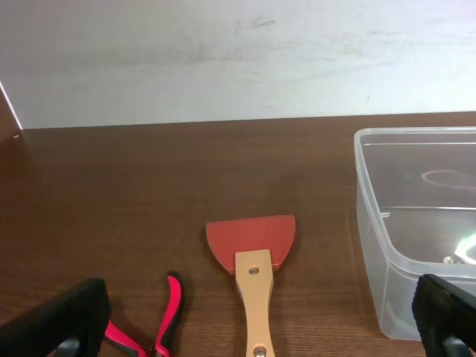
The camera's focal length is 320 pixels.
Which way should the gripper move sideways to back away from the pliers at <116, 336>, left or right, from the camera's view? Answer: right
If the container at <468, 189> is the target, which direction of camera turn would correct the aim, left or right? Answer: right
